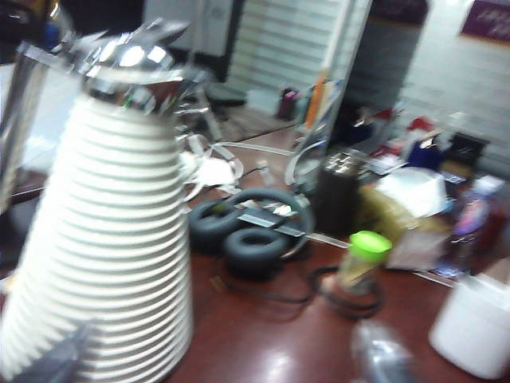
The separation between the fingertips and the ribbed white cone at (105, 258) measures 204 mm.
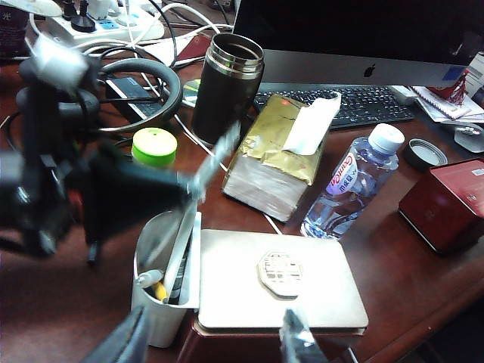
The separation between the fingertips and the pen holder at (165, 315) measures 203 mm.
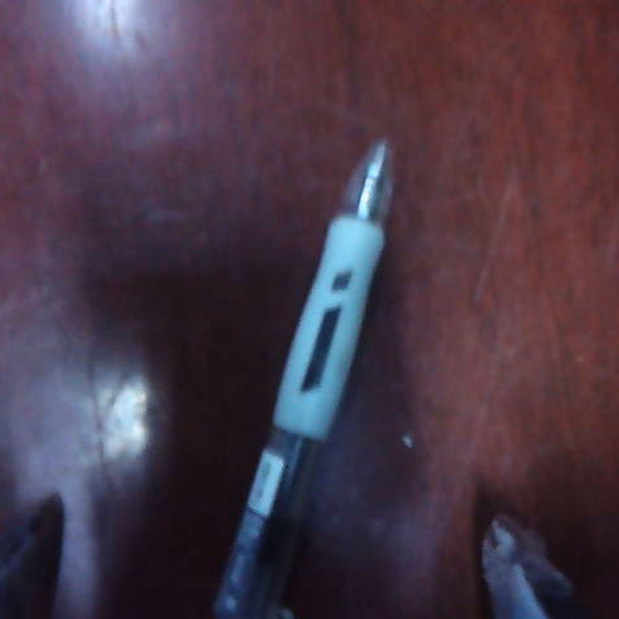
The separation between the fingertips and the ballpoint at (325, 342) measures 34 mm.
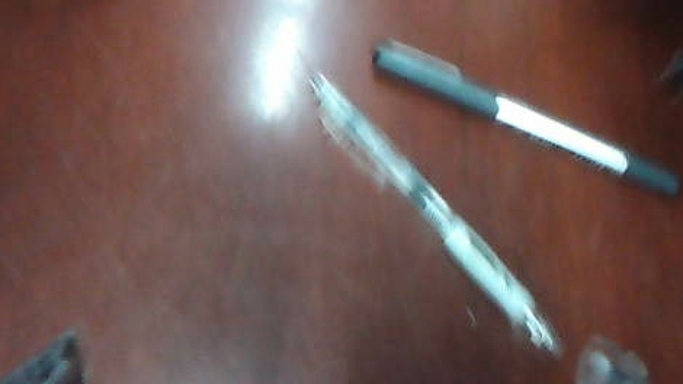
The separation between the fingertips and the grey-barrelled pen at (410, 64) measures 200 mm.
